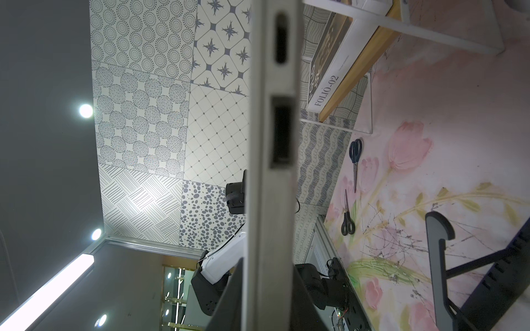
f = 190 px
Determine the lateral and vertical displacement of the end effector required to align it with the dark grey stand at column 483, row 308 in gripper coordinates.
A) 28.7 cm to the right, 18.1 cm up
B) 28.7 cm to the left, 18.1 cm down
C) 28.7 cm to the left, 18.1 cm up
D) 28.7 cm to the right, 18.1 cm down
D)
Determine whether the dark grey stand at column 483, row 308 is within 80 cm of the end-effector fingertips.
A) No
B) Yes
B)
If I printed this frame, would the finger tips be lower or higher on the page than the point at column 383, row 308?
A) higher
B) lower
A)
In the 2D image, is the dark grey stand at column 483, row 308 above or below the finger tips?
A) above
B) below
B)
